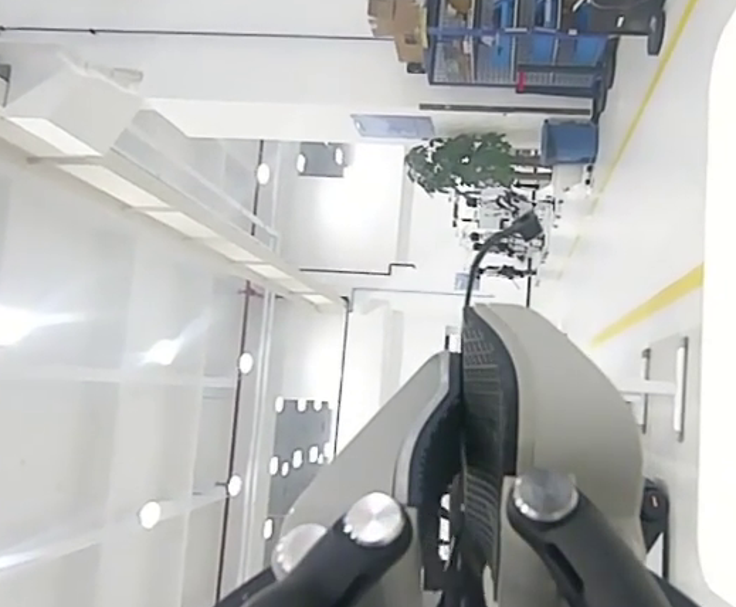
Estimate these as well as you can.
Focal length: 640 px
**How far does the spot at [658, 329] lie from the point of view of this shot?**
around 3.30 m

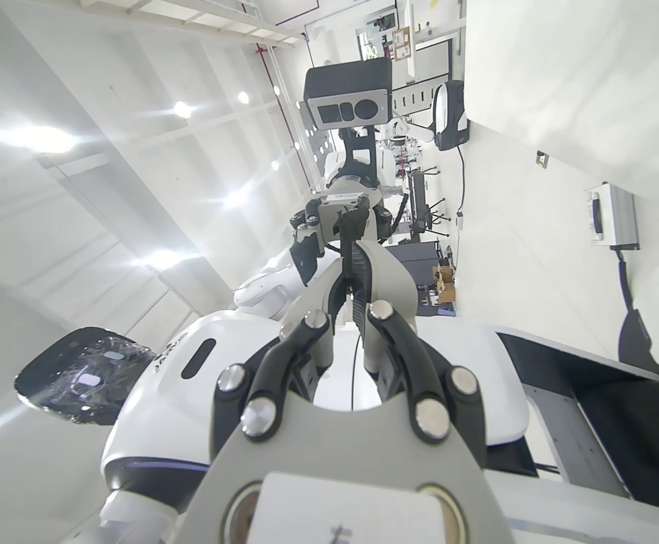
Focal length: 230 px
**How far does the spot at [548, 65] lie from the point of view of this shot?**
around 0.24 m

